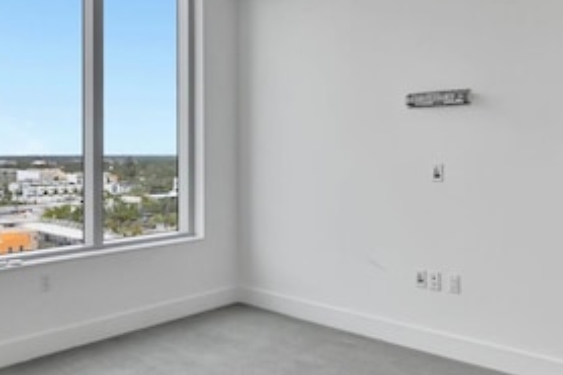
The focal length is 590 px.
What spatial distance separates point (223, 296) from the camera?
16.3 ft

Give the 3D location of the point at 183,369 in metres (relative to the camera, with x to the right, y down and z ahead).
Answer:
(-0.59, 1.07, 3.50)

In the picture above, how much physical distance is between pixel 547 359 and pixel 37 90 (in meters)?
3.50

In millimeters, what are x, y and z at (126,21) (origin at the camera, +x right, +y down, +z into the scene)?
(-1173, -1253, 4300)

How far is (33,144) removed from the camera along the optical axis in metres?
3.75

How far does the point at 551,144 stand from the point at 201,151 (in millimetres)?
2558

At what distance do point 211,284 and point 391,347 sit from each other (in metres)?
1.58

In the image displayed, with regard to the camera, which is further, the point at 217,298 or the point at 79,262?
the point at 217,298

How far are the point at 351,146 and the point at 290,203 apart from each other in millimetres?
728

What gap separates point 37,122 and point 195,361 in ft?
6.07

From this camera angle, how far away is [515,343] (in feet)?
11.9

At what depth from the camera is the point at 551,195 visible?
3.46 meters

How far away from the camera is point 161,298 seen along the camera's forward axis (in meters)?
4.45

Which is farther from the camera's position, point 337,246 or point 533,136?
point 337,246

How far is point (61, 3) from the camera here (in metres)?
3.88

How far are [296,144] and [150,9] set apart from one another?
157 cm

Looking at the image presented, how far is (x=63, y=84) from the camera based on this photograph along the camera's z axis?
154 inches

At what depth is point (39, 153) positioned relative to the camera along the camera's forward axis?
378 cm

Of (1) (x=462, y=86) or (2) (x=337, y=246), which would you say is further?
(2) (x=337, y=246)

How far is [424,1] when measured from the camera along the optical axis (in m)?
3.89

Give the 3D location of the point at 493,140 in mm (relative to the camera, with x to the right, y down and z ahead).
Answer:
(1261, -290, 3655)
